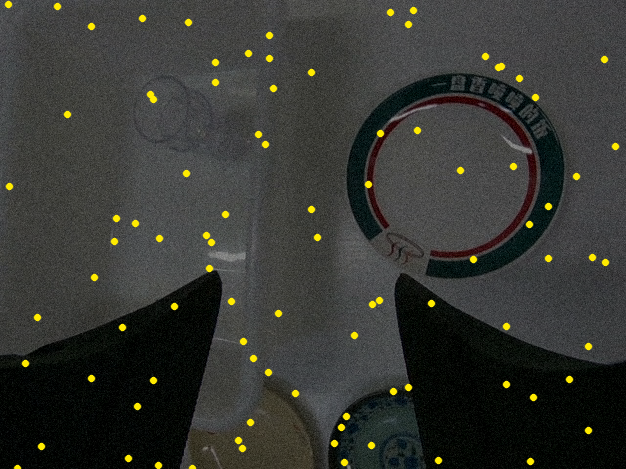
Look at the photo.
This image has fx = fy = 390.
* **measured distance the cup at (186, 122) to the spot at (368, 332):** 27.4 cm
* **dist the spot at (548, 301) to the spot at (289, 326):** 25.8 cm
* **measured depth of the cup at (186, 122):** 35.9 cm
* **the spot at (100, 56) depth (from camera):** 44.6 cm
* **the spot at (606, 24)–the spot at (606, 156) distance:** 12.1 cm
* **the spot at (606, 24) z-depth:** 34.7 cm
